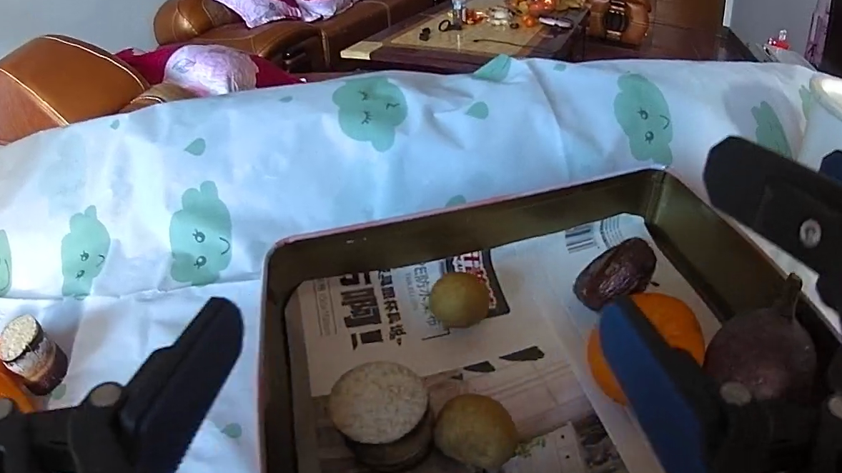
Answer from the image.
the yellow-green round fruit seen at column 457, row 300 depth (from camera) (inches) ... 7.0
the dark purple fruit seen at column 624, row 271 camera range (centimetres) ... 16.7
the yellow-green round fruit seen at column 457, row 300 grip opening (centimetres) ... 2.6
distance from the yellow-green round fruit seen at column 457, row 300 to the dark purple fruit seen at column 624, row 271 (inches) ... 2.8
